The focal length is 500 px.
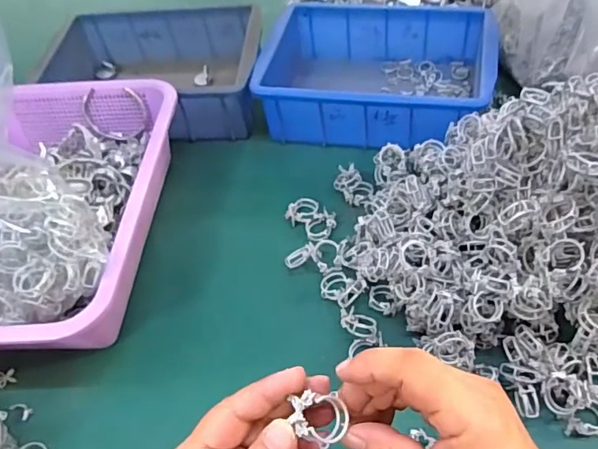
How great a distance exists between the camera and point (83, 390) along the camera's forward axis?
1.341 ft

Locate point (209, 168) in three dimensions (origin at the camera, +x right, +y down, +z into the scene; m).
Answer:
(-0.097, -0.058, 0.570)

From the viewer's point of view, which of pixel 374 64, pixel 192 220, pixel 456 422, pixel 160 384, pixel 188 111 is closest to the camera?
pixel 456 422

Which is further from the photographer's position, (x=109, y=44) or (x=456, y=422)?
(x=109, y=44)

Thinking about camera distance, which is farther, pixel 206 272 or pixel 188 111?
pixel 188 111

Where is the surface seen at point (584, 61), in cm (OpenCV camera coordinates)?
(26.8, -15.2, 47.2)

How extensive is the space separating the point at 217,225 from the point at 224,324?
109mm

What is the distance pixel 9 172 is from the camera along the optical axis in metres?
0.466

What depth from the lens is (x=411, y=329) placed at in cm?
39.3

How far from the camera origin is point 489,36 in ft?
1.765

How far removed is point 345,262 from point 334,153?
16.5 cm

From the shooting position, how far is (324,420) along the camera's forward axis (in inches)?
10.00

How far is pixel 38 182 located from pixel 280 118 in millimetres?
240

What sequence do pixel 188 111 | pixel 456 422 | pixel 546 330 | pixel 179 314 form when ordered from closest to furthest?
1. pixel 456 422
2. pixel 546 330
3. pixel 179 314
4. pixel 188 111

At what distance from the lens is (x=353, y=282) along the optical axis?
0.425 metres

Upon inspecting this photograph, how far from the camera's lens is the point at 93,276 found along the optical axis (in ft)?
1.251

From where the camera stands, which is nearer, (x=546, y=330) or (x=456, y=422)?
(x=456, y=422)

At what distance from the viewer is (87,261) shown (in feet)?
1.256

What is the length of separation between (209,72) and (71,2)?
32.8 centimetres

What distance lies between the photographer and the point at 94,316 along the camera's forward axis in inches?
14.41

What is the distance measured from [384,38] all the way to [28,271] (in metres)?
0.467

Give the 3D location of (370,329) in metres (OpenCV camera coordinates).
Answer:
(0.059, 0.087, 0.399)

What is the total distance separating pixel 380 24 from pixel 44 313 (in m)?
0.479
